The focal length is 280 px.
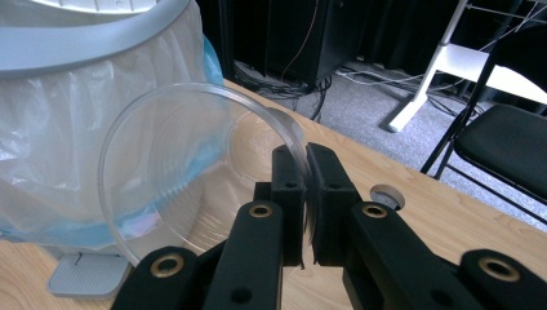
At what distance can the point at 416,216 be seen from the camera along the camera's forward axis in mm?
380

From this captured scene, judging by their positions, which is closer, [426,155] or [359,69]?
[426,155]

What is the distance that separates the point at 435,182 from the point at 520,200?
1.09m

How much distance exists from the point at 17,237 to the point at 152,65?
0.19 metres

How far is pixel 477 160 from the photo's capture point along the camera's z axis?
77.7 cm

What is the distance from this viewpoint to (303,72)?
169.0 centimetres

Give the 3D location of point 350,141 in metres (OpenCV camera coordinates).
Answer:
(0.136, -0.023, 0.495)

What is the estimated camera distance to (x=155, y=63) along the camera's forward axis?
17.6 cm

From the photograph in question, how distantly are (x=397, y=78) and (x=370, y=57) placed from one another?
271 mm

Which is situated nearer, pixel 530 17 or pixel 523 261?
pixel 523 261

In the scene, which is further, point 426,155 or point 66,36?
point 426,155

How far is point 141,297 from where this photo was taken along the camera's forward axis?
4.9 centimetres

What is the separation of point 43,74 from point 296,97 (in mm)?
1659

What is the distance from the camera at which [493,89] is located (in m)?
1.71

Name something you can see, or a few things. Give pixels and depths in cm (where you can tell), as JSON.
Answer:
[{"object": "cup", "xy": [194, 175]}, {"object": "flat pedal", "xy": [83, 274], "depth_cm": 27.0}]

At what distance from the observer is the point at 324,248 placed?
81 mm

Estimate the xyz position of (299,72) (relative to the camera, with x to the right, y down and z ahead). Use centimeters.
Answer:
(16.4, -49.4, 169.9)

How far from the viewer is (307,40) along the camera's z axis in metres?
1.54
